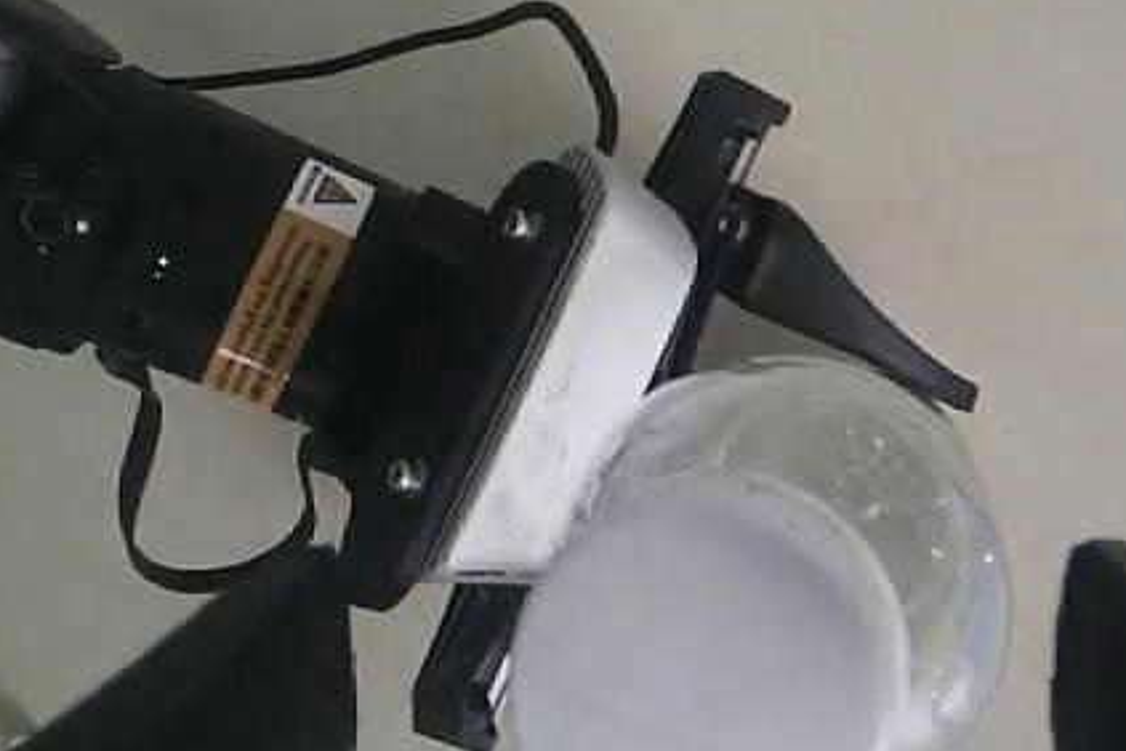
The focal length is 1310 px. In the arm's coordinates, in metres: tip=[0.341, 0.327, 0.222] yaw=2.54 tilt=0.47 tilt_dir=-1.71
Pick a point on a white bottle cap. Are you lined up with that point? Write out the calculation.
White bottle cap: at (712, 653)
Going straight down, the gripper lands at: (731, 619)
Gap right in the picture ≈ -0.003 m
Gap up in the picture ≈ -0.003 m
Picture right, in the arm's axes = (cos(yaw), sin(yaw)) = (cos(2.54), sin(2.54)) = (-0.824, 0.566)
Picture up, in the arm's axes = (-sin(yaw), cos(yaw)) = (-0.566, -0.824)
Move = gap right × picture right + gap up × picture up = -0.003 × (-0.824, 0.566) + (-0.003) × (-0.566, -0.824) = (0.004, 0.001) m
New position = tip + move = (0.341, 0.327) + (0.004, 0.001) = (0.345, 0.328) m
Distance to move = √(0.004² + 0.001²) = 0.004 m
Lined up (within 0.02 m)? 0.004 < 0.02, so yes
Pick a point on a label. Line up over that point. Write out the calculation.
Label: at (310, 241)
Going straight down, the gripper lands at: (731, 619)
Gap right in the picture ≈ -0.108 m
Gap up in the picture ≈ 0.048 m
Picture right, in the arm's axes = (cos(yaw), sin(yaw)) = (cos(2.54), sin(2.54)) = (-0.824, 0.566)
Picture up, in the arm's axes = (-sin(yaw), cos(yaw)) = (-0.566, -0.824)
Move = gap right × picture right + gap up × picture up = -0.108 × (-0.824, 0.566) + 0.048 × (-0.566, -0.824) = (0.062, -0.101) m
New position = tip + move = (0.341, 0.327) + (0.062, -0.101) = (0.403, 0.226) m
Distance to move = √(0.062² + (-0.101)²) = 0.119 m
Lined up before the move (within 0.02 m)? 0.119 ≥ 0.02, so no
